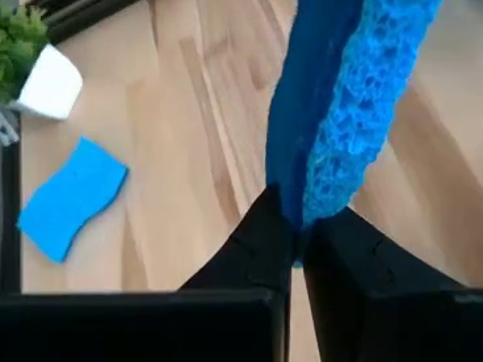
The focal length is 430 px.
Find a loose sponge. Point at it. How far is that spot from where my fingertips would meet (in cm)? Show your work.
Where the fingertips would meet: at (300, 198), depth ≈ 10.9 cm
Loose sponge: at (74, 198), depth ≈ 39.9 cm
Forward = object depth - fingertip depth = 39.9 - 10.9 = 29.0 cm
Right of the fingertips ≈ -18.4 cm
Down from the fingertips ≈ 5.0 cm
Total distance = √(forward² + right² + down²) = √(29.0² + (-18.4)² + 5.0²) = 34.7 cm
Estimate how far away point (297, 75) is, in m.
0.087
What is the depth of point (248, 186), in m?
0.357
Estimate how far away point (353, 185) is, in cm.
8.2
